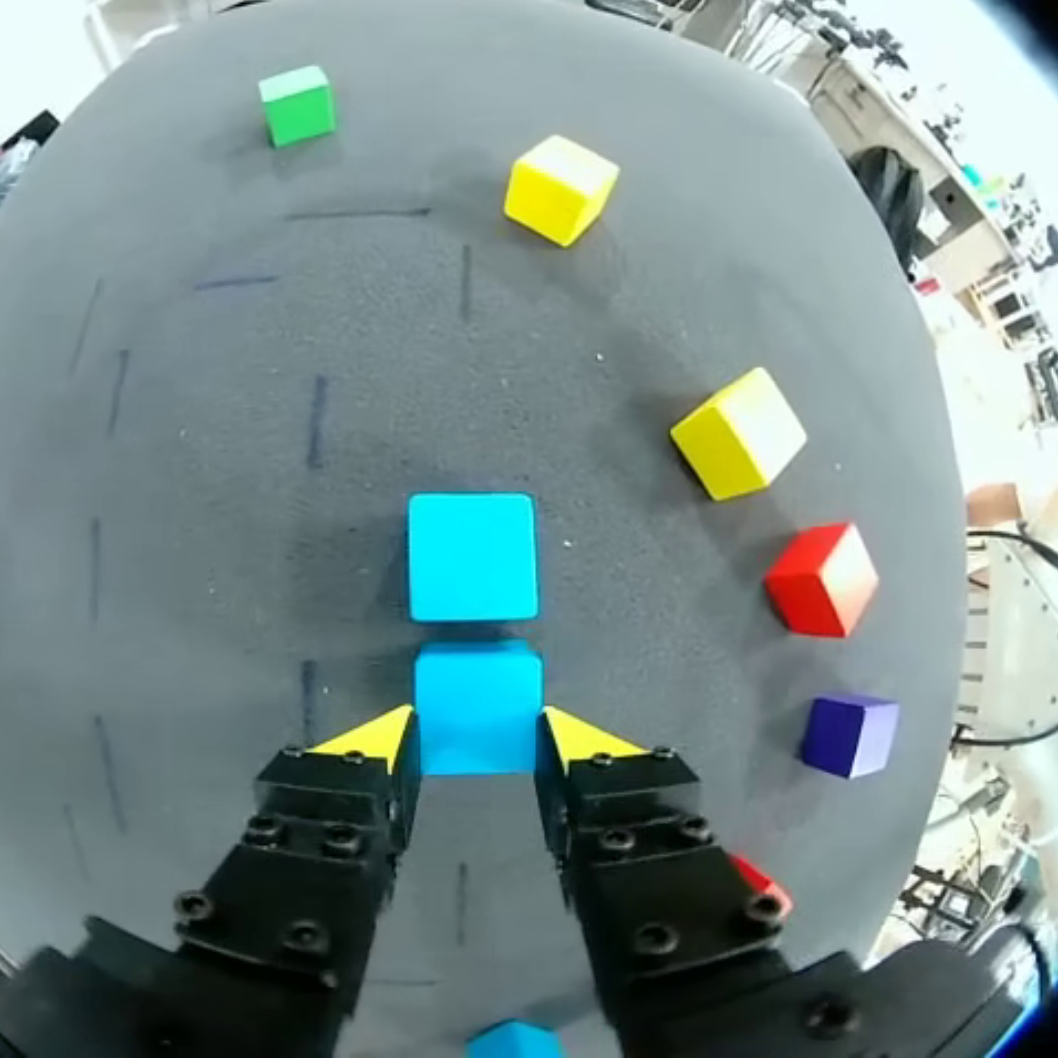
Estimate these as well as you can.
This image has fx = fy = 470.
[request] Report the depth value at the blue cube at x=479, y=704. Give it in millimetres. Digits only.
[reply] 102
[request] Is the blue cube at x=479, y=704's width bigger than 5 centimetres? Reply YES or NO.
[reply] NO.
